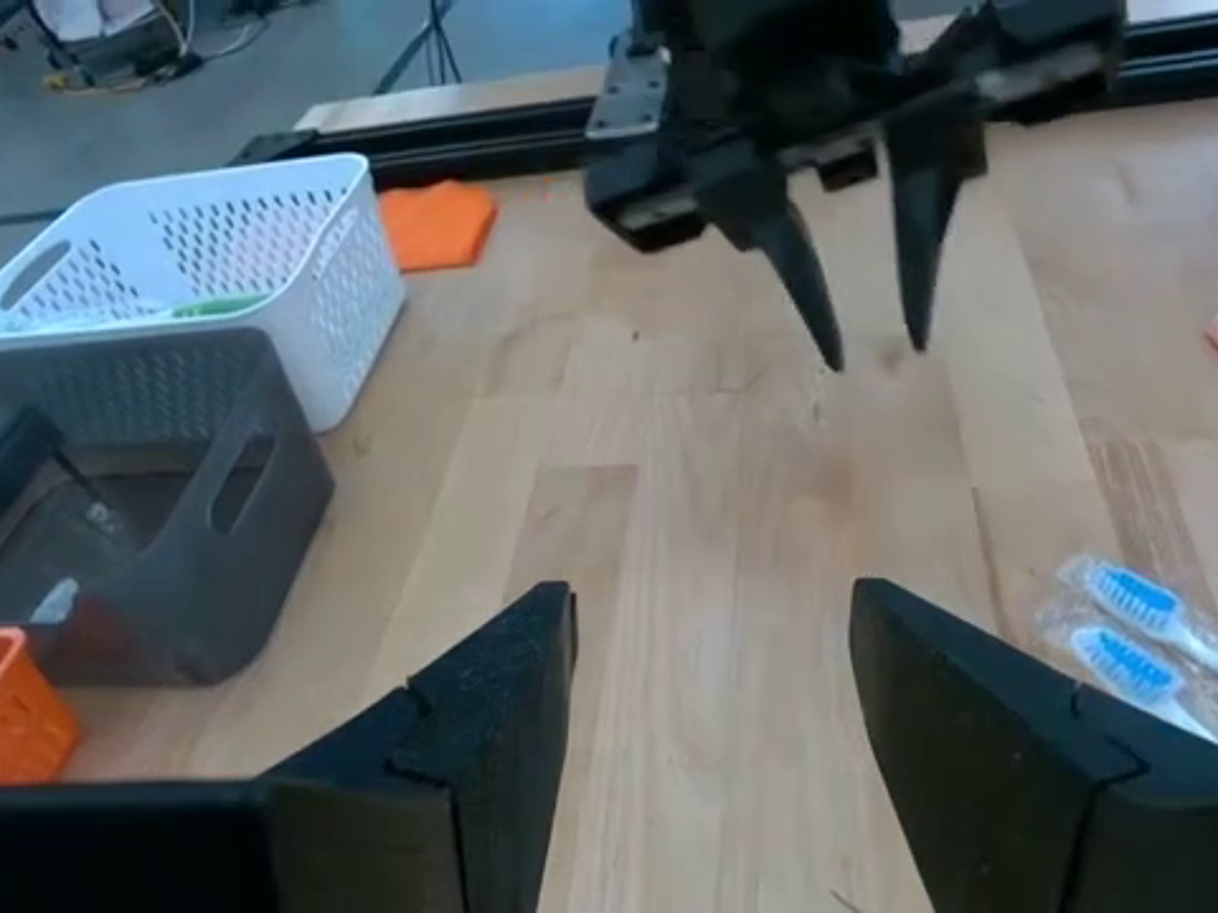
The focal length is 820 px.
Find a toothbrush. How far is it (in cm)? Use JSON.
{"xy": [1122, 592], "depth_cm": 28.2}
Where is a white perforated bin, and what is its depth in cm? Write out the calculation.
Position in the image: (176, 242)
Edge pixels: (53, 224), (396, 306)
Size in pixels = √((396 - 53)² + (306 - 224)²) = 353 px
Actual size ≈ 20.7 cm
Depth = focal length · actual size / size in pixels = 820 · 20.7 / 353 = 48.1 cm
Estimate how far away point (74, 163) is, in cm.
313.0
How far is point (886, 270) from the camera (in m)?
0.436
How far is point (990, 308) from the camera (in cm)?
40.0
